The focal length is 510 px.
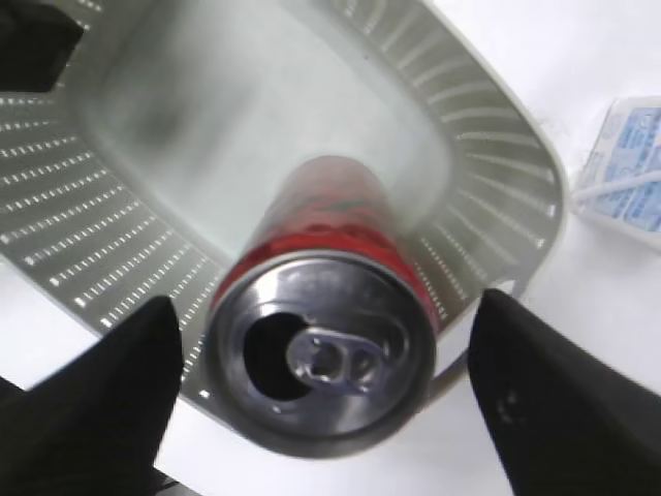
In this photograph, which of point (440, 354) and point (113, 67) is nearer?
point (113, 67)

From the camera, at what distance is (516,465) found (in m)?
0.098

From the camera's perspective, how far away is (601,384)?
0.261 feet

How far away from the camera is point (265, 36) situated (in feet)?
0.845

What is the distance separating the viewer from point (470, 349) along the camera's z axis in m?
0.121

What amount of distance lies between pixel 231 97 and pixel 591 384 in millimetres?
231

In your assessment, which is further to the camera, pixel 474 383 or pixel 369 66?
pixel 369 66

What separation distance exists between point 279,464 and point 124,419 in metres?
0.256

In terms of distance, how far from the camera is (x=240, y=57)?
10.30 inches

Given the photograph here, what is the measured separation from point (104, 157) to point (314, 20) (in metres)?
0.133

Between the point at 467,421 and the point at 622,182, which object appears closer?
the point at 622,182

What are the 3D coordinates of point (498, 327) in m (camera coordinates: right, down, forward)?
(0.034, 0.020, 0.103)

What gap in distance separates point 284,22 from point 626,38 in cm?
17.1

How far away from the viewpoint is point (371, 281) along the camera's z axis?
0.095 m

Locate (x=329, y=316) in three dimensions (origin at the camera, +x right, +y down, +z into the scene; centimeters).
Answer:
(-0.1, 1.6, 9.4)

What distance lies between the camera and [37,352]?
0.318 m

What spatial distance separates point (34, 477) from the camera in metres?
0.063

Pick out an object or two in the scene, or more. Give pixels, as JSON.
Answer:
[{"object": "basket wall", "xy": [62, 239]}]
